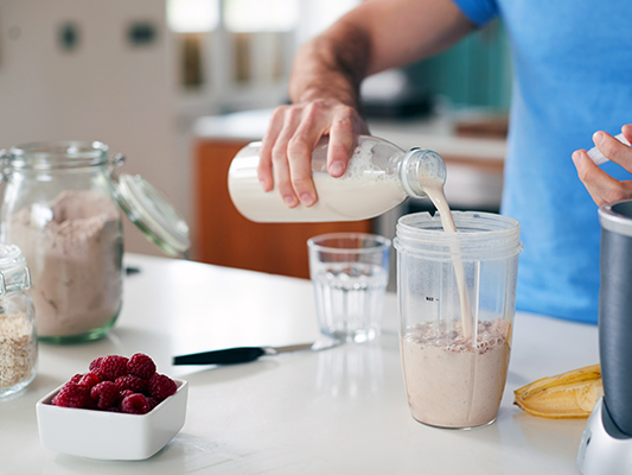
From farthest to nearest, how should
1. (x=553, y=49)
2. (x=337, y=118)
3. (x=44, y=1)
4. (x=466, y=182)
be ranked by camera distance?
(x=44, y=1)
(x=466, y=182)
(x=553, y=49)
(x=337, y=118)

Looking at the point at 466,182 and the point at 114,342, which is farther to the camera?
the point at 466,182

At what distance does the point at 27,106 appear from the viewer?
3.29 m

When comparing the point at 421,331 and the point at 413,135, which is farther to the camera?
the point at 413,135

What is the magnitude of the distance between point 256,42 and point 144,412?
4.29m

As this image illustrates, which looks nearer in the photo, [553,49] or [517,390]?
[517,390]

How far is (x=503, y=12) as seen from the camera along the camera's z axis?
4.30 feet

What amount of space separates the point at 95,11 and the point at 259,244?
4.57 ft

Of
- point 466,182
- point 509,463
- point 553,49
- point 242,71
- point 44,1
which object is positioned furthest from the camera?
point 242,71

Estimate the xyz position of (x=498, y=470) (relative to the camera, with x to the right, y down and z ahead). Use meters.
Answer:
(0.16, 0.21, 0.67)

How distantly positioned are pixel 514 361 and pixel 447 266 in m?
0.28

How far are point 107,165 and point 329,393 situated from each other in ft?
1.51

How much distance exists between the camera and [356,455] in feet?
2.30

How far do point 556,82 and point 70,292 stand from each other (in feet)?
2.77

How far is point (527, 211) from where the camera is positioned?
1.36 m

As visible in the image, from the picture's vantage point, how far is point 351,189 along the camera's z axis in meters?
0.87

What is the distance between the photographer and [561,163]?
1287 mm

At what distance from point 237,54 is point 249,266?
1807 mm

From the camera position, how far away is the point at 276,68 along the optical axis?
16.2ft

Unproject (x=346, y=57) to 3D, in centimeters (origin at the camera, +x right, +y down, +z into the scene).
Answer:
(5, -32, 132)

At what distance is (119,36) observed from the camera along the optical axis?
368cm

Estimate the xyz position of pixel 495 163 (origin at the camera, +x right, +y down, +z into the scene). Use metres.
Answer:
(0.65, -0.27, 2.68)

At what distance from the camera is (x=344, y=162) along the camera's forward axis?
85 cm
